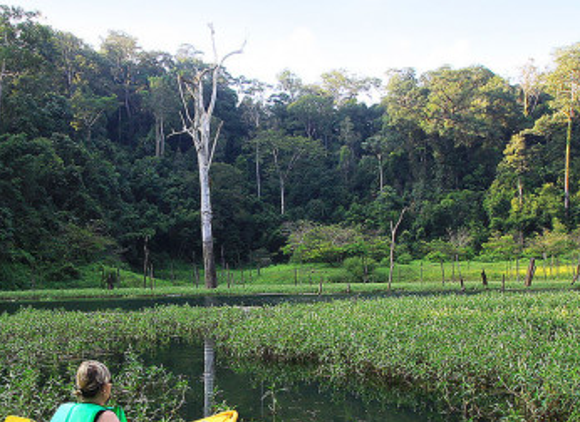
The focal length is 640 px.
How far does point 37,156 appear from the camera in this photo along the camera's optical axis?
1592 inches

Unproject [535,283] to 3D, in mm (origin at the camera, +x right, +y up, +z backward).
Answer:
(13108, -4127, -35804)

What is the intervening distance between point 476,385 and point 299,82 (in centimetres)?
7195

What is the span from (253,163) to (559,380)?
5777cm

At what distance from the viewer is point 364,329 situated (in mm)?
12400

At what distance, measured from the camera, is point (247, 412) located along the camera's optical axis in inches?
311

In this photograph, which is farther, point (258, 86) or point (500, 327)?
point (258, 86)

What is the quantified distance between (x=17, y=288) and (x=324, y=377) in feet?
102

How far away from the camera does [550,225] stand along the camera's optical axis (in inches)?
2074

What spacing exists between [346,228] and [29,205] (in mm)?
25370

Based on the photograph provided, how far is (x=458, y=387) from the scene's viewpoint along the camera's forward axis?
8.71m

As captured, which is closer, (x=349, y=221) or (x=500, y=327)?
(x=500, y=327)

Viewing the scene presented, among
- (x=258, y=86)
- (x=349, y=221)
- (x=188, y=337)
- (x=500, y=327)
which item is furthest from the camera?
(x=258, y=86)

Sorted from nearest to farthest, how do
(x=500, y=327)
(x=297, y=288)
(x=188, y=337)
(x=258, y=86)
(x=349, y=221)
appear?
(x=500, y=327) < (x=188, y=337) < (x=297, y=288) < (x=349, y=221) < (x=258, y=86)

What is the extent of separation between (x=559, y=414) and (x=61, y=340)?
30.6 feet

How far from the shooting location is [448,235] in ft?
178

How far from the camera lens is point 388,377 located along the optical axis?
981 centimetres

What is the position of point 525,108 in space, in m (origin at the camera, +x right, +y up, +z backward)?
(22.26, 9.43, -65.90)

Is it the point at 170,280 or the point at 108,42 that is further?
the point at 108,42

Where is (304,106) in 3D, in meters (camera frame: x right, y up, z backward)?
(1.19, 10.60, -69.55)

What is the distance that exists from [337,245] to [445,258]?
8.25 metres

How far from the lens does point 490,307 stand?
1636cm

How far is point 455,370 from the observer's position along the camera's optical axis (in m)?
8.98
